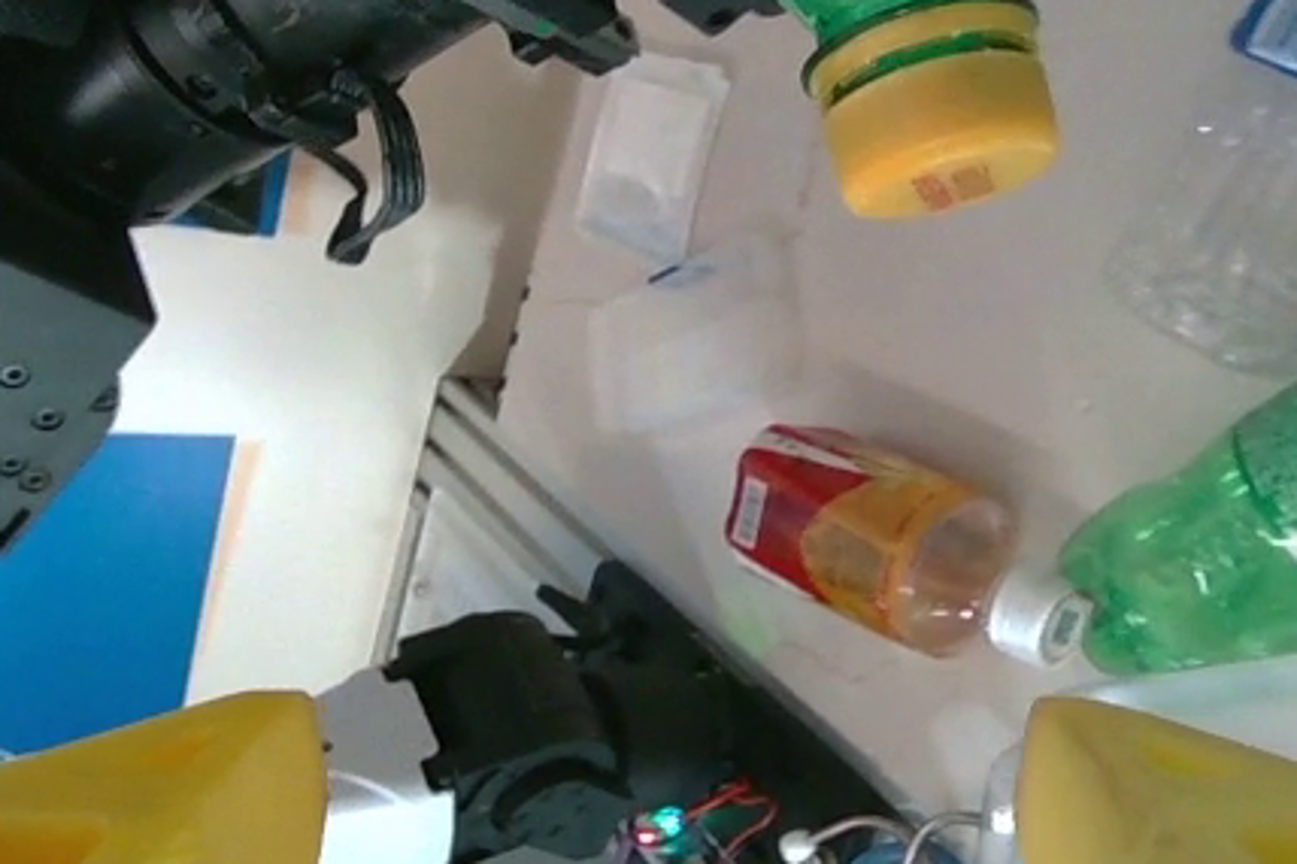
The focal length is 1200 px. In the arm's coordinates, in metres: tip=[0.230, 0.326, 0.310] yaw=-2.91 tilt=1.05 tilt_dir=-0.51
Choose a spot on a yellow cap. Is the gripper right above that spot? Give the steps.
Yellow cap: at (934, 128)
Going straight down, the gripper lands: right of the image
Error right in the image ≈ -0.015 m
Error up in the image ≈ 0.067 m
Image right, in the arm's axes = (cos(yaw), sin(yaw)) = (cos(-2.91), sin(-2.91)) = (-0.973, -0.230)
Image up, in the arm's axes = (-sin(yaw), cos(yaw)) = (0.230, -0.973)
Move = error right × image right + error up × image up = -0.015 × (-0.973, -0.230) + 0.067 × (0.230, -0.973) = (0.030, -0.062) m
Target = tip + move = (0.230, 0.326) + (0.030, -0.062) = (0.260, 0.264) m
Length of the move = √(0.030² + (-0.062)²) = 0.069 m
Lined up (within 0.02 m)? 0.069 ≥ 0.02, so no
